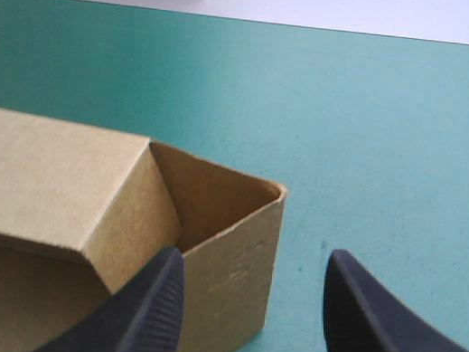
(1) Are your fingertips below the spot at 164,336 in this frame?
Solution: No
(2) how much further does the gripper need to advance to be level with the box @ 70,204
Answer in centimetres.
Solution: 14.1 cm
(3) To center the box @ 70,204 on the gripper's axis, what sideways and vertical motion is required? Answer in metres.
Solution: Left by 0.109 m; down by 0.046 m
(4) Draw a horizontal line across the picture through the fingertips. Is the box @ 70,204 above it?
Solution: Yes
